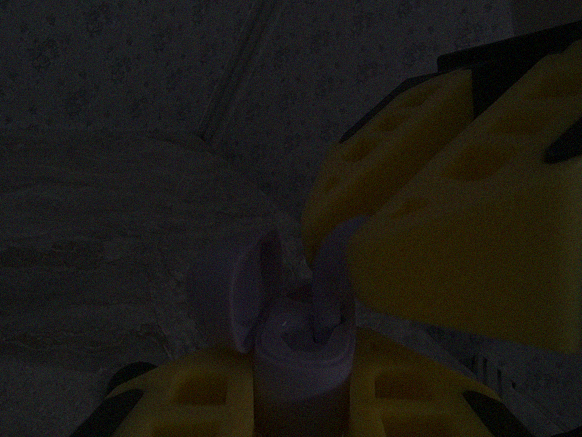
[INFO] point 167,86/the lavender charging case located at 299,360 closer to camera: The lavender charging case located at 299,360.
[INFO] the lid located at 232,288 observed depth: 6.8 cm.
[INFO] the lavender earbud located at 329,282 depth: 7.5 cm.
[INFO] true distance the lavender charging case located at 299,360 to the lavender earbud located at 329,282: 1.7 cm.
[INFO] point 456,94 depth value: 9.1 cm.
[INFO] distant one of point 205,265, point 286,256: Point 286,256.
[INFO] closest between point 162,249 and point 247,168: Point 162,249.
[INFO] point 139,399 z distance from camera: 6.2 cm.
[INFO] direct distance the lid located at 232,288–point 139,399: 2.5 cm.
